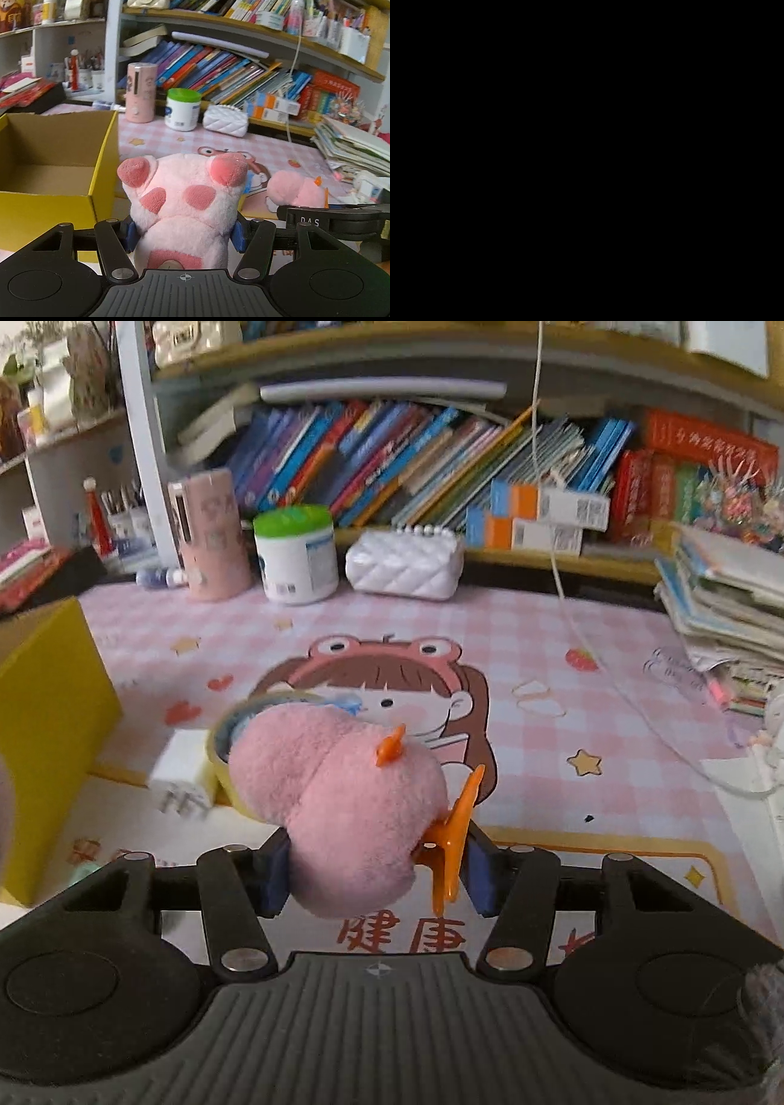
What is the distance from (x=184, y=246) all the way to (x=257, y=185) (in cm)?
35.9

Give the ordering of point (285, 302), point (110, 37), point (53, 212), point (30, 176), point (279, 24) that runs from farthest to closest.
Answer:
point (110, 37), point (279, 24), point (30, 176), point (53, 212), point (285, 302)

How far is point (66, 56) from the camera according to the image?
2.729 ft

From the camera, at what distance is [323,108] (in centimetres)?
73.3

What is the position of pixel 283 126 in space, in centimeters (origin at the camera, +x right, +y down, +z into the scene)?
(29.2, -10.7, 66.6)

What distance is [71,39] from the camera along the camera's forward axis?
81.4 centimetres

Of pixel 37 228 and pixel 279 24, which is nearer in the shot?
pixel 37 228

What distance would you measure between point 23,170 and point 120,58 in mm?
458

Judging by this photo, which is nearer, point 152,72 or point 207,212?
point 207,212

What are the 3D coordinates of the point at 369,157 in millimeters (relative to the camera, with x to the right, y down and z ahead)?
(473, -4, 443)

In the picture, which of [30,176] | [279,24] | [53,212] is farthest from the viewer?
[279,24]

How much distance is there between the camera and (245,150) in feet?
1.830

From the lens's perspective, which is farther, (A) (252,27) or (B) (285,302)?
(A) (252,27)

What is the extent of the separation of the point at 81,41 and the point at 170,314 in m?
1.125

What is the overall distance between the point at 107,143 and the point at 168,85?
0.487 meters

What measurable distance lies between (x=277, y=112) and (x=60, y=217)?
65.7 centimetres

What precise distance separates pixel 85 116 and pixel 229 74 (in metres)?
0.488

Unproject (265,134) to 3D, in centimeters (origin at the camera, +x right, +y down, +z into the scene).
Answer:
(23.4, -8.1, 68.3)

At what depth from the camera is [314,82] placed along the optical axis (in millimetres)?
658

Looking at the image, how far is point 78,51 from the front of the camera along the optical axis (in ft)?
2.764

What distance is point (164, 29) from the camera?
0.603 metres

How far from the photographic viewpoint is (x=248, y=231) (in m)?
0.102

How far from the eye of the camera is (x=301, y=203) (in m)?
0.219
